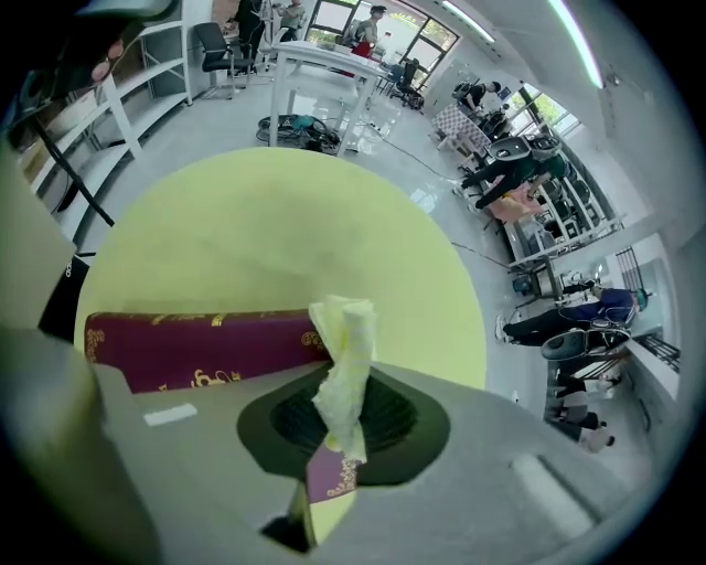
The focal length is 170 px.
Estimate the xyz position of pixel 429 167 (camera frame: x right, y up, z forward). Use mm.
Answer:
(1040, 1466, 1827)

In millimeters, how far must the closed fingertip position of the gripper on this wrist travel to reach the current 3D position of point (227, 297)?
111

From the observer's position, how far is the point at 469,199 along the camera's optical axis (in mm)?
2016

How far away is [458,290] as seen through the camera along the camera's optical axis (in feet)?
0.782

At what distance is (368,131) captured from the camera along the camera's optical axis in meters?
1.580

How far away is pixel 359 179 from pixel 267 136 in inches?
58.07

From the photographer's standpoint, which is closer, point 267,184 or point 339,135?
point 267,184

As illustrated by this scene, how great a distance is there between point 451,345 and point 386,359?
0.369 feet

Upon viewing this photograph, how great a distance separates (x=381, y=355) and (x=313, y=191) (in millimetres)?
207

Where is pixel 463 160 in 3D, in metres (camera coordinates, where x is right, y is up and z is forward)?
(2.386, 2.489, 2.664)

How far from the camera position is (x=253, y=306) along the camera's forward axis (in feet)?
0.444

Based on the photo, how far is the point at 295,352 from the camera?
0.362 ft

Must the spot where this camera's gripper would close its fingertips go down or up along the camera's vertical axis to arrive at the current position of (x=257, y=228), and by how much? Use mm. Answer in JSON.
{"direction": "up", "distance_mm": 104}

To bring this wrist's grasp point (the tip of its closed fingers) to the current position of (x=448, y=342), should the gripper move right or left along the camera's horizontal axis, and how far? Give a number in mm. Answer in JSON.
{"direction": "right", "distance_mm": 144}

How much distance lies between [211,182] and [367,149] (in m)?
1.800

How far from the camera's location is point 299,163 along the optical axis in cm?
19.5

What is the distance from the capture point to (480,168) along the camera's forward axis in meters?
1.961

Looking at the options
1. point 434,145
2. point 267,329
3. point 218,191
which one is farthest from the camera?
point 434,145

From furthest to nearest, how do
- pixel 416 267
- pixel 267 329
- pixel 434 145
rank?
pixel 434 145, pixel 416 267, pixel 267 329

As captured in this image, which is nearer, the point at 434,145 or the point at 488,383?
the point at 488,383

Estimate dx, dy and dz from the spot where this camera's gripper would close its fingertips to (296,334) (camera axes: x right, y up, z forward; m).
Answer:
(-0.030, 0.014, 0.001)

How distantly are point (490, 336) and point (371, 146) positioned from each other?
7.626 feet

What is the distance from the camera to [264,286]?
14.3 cm

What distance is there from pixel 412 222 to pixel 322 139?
143.5cm

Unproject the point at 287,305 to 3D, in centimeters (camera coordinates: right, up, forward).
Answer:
(-5.8, -2.4, 14.6)

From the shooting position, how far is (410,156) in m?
1.732

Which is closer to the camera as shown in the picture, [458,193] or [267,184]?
[267,184]
